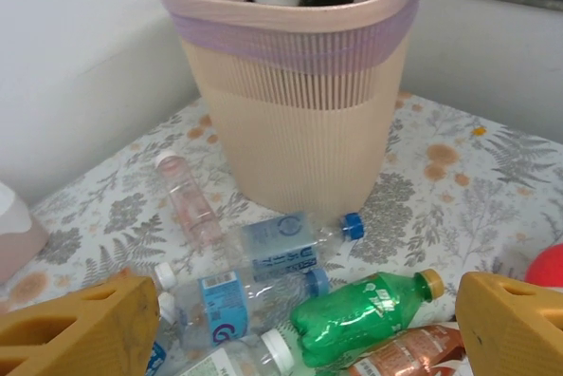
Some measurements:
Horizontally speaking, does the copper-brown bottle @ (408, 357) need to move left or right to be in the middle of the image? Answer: Left.
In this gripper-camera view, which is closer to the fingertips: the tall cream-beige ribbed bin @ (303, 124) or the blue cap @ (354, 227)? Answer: The tall cream-beige ribbed bin.
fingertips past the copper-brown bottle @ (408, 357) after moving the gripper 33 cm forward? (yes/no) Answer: Yes.
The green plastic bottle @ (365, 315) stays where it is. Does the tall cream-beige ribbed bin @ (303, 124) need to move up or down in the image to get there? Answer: Down.
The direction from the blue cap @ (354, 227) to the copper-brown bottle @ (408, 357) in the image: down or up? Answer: Down.
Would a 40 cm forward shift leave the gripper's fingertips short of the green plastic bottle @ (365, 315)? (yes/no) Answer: No.
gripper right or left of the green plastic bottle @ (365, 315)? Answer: Left.
